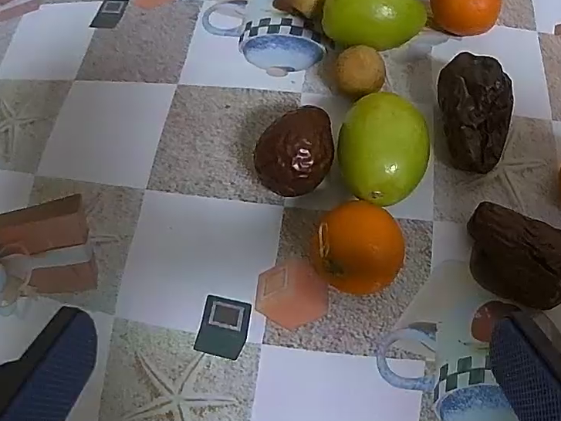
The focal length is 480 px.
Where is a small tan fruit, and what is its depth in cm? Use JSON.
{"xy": [358, 70], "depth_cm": 21.5}
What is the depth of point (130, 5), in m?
0.272
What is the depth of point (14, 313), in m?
0.193
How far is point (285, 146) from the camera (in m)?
0.188
